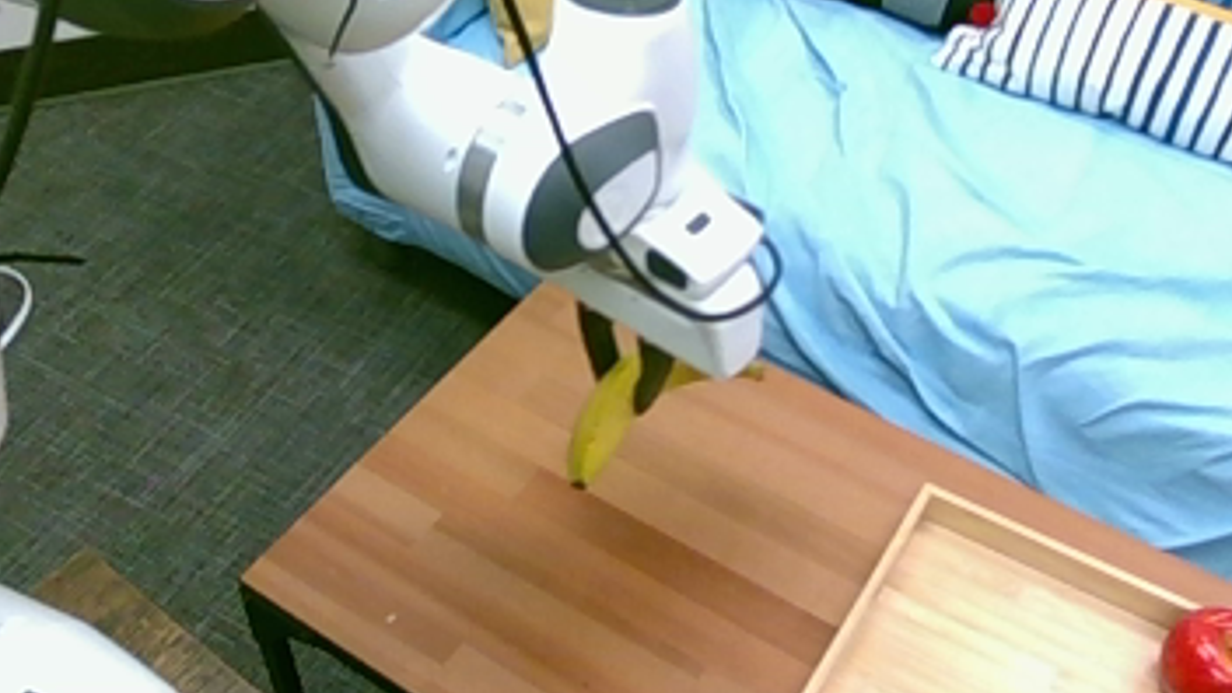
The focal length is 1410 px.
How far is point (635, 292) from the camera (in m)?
0.946
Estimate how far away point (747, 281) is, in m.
0.904
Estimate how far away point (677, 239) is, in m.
0.878
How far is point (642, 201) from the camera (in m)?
0.805
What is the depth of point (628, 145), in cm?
77.9
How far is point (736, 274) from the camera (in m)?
0.900
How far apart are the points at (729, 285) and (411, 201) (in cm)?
21.5
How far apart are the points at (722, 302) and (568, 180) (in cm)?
17.6
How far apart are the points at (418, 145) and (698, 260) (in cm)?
19.3
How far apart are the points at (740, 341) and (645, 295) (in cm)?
7.1
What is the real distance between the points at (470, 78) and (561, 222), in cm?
11.1
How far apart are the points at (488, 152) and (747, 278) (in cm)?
21.3
